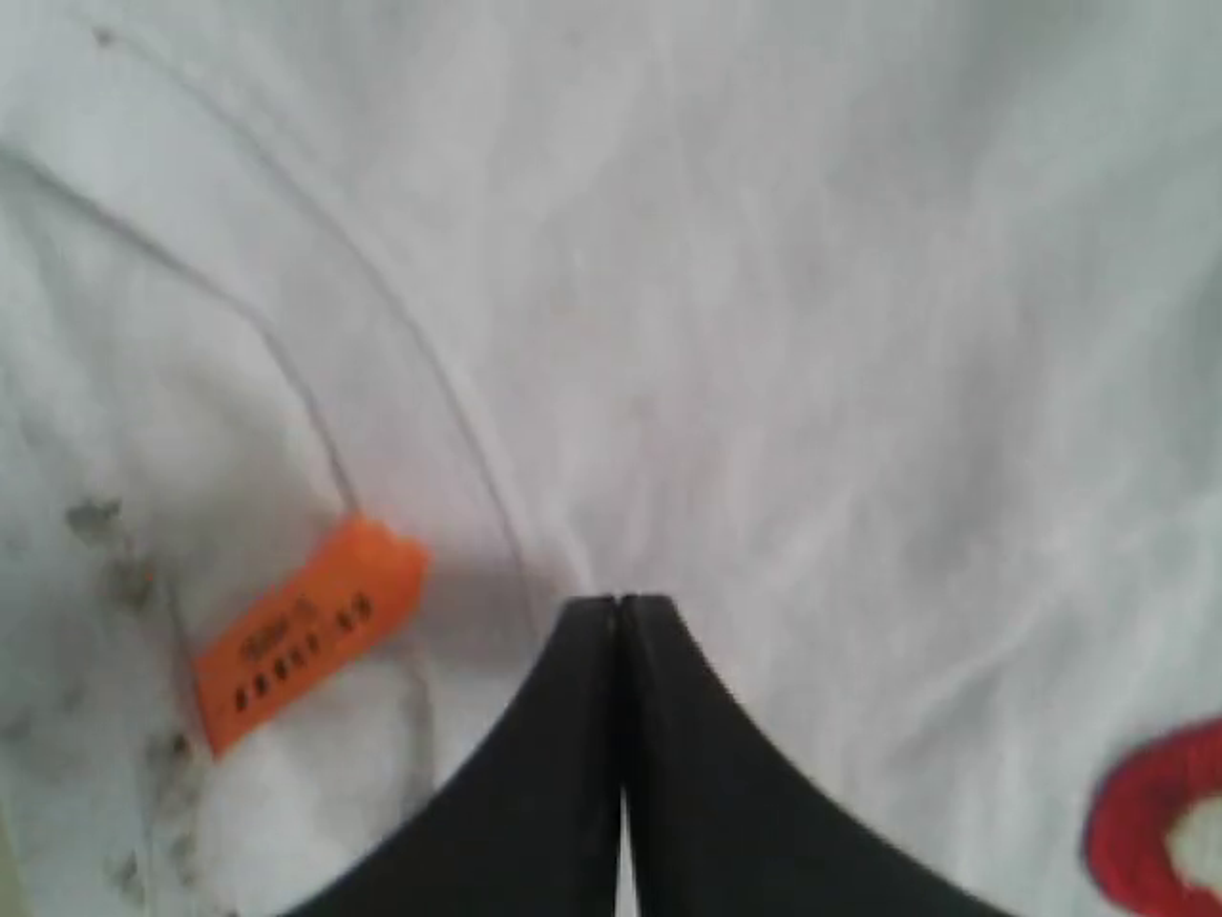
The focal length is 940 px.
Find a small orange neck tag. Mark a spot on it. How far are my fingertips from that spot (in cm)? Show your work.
Where the fingertips would meet: at (620, 666), depth ≈ 12.0 cm
Small orange neck tag: at (354, 593), depth ≈ 13.1 cm
Ahead = object depth - fingertip depth = 13.1 - 12.0 = 1.1 cm
Right of the fingertips ≈ -3.7 cm
Down from the fingertips ≈ -0.7 cm
Straight-line distance = √(ahead² + right² + down²) = √(1.1² + (-3.7)² + (-0.7)²) = 3.9 cm
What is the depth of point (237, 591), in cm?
14.0
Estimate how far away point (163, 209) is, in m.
0.12
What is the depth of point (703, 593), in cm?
13.3
